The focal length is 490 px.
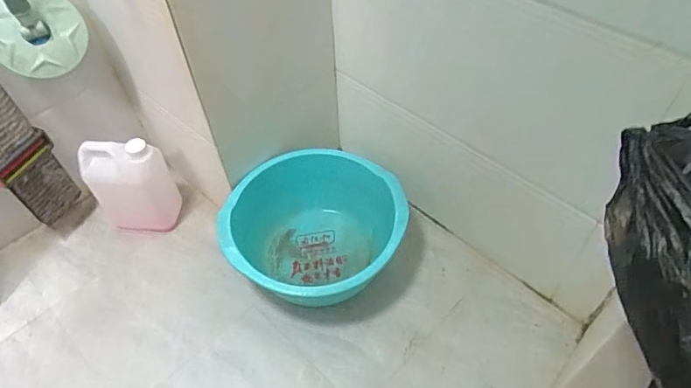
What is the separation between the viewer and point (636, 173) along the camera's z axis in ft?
1.219

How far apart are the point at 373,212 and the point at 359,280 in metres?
0.227

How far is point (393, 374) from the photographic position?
2.957 feet

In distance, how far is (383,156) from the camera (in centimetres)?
108.8

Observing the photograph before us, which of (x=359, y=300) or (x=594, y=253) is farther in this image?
(x=359, y=300)

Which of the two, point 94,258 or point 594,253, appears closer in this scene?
point 594,253

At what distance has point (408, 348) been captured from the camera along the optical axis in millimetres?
928

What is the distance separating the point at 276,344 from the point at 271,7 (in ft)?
2.065

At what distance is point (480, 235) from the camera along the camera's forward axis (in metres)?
1.010

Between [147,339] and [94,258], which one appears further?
[94,258]

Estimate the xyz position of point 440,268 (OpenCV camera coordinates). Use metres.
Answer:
(0.200, 0.158, 1.027)

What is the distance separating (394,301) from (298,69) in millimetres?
511

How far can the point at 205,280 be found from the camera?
3.338 ft

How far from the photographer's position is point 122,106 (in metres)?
1.038

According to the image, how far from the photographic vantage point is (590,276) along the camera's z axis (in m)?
0.857

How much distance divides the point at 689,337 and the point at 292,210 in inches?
32.80

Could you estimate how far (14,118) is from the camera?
886mm

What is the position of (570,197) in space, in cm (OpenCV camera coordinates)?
(36.3, 0.6, 78.5)

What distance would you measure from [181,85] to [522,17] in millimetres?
550

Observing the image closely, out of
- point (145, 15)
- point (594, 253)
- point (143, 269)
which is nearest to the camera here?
point (145, 15)

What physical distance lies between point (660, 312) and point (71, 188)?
109.1 centimetres

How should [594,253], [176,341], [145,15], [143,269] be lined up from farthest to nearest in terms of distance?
1. [143,269]
2. [176,341]
3. [594,253]
4. [145,15]

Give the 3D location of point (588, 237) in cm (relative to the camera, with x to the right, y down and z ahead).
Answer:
(40.3, 7.2, 80.9)
